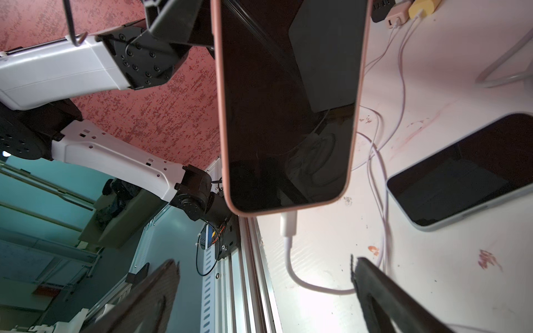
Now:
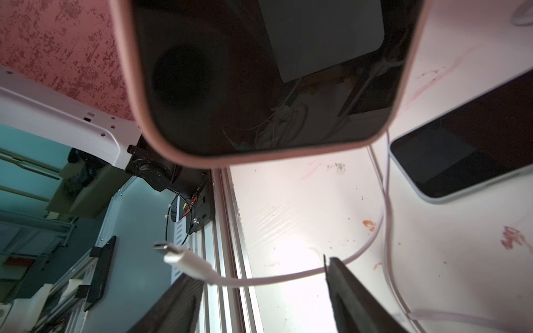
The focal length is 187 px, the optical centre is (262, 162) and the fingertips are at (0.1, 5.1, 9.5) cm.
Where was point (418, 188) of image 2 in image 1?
[410, 218]
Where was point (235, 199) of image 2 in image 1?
[258, 228]
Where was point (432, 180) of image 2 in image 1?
[421, 212]
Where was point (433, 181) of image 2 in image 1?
[422, 213]
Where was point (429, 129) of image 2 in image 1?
[417, 169]
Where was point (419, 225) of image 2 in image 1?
[414, 250]
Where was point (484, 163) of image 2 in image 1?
[460, 196]
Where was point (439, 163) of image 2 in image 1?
[426, 198]
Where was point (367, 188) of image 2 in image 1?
[370, 218]
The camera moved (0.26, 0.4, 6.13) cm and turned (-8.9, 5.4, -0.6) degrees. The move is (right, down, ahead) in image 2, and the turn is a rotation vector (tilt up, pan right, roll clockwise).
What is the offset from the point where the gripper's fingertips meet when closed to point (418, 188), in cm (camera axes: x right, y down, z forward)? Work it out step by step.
Same point in image 1: (410, 218)
Lens distortion: small
Without the rotation = (410, 218) rotated by (8.9, -5.4, 0.6) degrees = (379, 186)
Shift in x = 379 − 418 = -39 px
Pixels from centre = 379 − 262 = 117 px
Depth = (focal length × move right − pixels from centre × move ahead) ÷ shift = (187 × 0.26 − 117 × 6.13) ÷ (-39) = (48.62 − 717.21) ÷ (-39) = -668.59 ÷ (-39) = 17.1 cm
Right of the camera ≈ 14.2 cm
Down from the camera ≈ 2.2 cm
From the fingertips = (right, down, depth) − fingertips = (14.2, 2.2, 17.1) − (0.1, 5.1, 9.5) = (14.1, -2.9, 7.6) cm
Between the fingers? no
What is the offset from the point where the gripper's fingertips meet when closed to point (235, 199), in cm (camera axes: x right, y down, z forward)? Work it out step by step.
Same point in image 1: (258, 228)
Lens distortion: small
Without the rotation = (258, 228) rotated by (8.9, -5.4, 0.6) degrees = (240, 197)
Shift in x = 240 − 235 = 5 px, too small to triangulate
Depth by eye ≈ 33.9 cm
Right of the camera ≈ -5.0 cm
Down from the camera ≈ 6.2 cm
From the fingertips = (right, down, depth) − fingertips = (-5.0, 6.2, 33.9) − (0.1, 5.1, 9.5) = (-5.1, 1.1, 24.4) cm
Between the fingers? no
